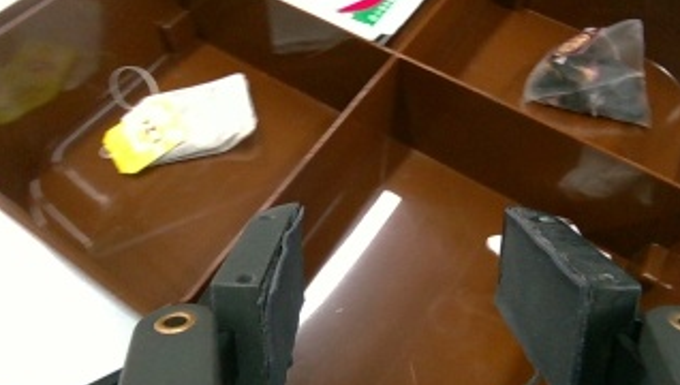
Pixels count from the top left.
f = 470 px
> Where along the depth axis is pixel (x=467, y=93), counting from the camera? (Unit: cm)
17.2 cm
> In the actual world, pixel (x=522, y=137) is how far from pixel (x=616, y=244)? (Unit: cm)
6.0 cm
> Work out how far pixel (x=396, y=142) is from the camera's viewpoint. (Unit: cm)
21.4 cm
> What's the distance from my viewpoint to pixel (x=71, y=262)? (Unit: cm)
12.5 cm
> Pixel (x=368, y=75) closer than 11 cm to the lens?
no
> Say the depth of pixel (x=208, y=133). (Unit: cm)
21.1 cm
